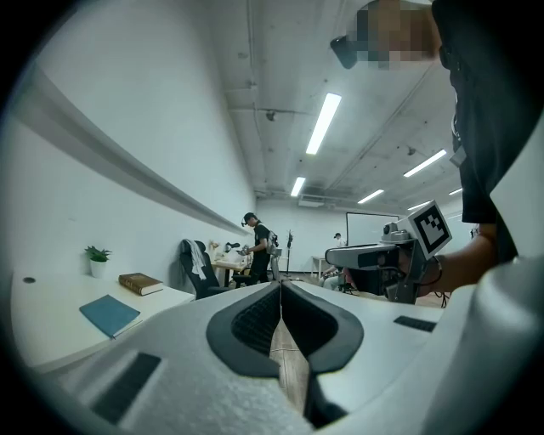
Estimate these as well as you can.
[request] What is the direct line distance between the spot at pixel (332, 219) and the spot at pixel (348, 232), in m?
[reply] 3.41 m
[request] Camera-to-spot at pixel (253, 155) range, in m?
[reply] 2.98 m
[request] How far into the scene is the spot at pixel (332, 219), counting from the camera, in m?
[reply] 5.25 m
[request] If I'm looking through this camera, how far away is the spot at pixel (342, 201), in m?
[reply] 5.15 m
[request] Give an estimate of the distance between the spot at pixel (302, 218) and the spot at pixel (342, 201). I need it in m.
[reply] 1.95 m
[request] Is the gap between the camera and the spot at pixel (302, 218) smaller than 3.3 m? Answer yes or no.
[reply] No
